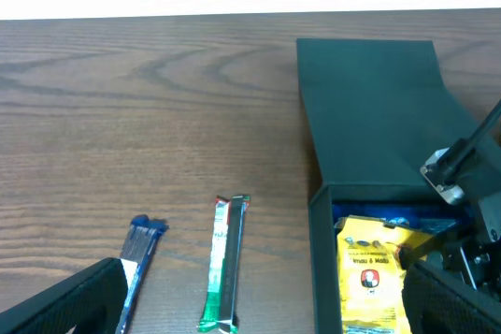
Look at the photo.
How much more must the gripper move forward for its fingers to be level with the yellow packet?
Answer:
about 6.7 inches
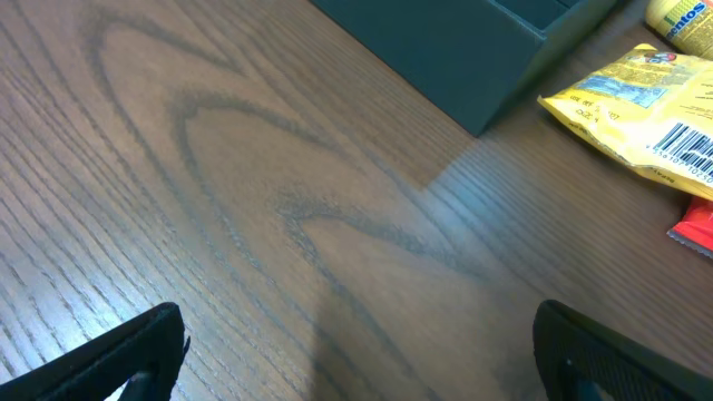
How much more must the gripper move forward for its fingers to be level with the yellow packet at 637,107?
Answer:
about 5.6 inches
